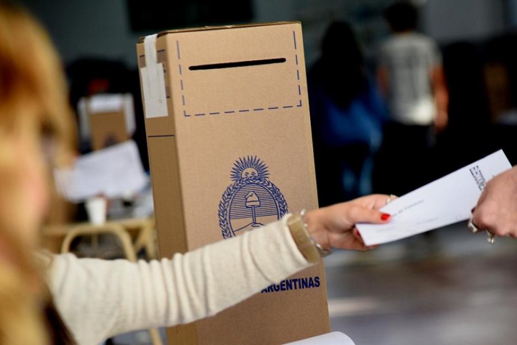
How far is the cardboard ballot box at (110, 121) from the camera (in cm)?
826.6
